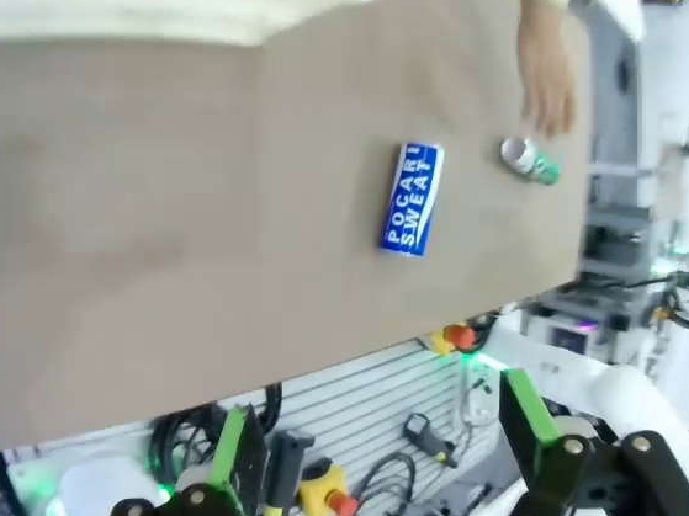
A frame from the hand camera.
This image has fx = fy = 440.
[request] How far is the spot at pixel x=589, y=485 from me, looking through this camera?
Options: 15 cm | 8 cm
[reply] 8 cm
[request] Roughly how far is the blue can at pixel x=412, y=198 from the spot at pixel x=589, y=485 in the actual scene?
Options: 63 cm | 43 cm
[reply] 43 cm
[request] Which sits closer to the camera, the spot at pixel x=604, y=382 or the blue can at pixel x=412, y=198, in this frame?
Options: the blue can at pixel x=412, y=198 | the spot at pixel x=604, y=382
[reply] the blue can at pixel x=412, y=198
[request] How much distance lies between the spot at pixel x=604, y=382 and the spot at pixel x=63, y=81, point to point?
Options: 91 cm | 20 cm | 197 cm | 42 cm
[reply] 91 cm
